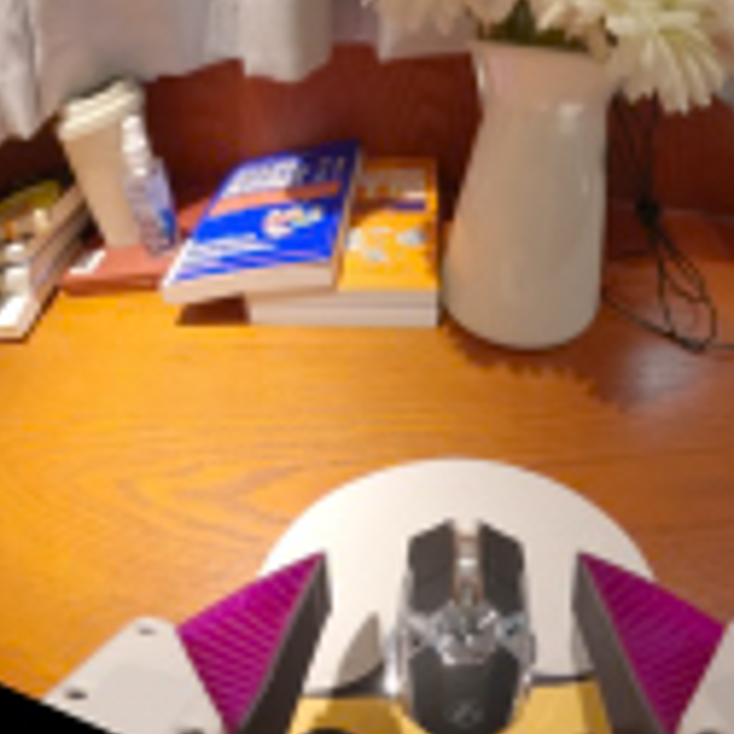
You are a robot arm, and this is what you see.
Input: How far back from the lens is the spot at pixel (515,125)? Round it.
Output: About 27 centimeters from the camera.
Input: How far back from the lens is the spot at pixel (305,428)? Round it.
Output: About 34 centimeters from the camera.
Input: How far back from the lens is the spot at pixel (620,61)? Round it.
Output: About 16 centimeters from the camera.
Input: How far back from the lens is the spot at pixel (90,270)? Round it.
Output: About 45 centimeters from the camera.
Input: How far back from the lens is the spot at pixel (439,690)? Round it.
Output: About 19 centimeters from the camera.
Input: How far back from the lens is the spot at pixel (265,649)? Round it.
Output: About 10 centimeters from the camera.
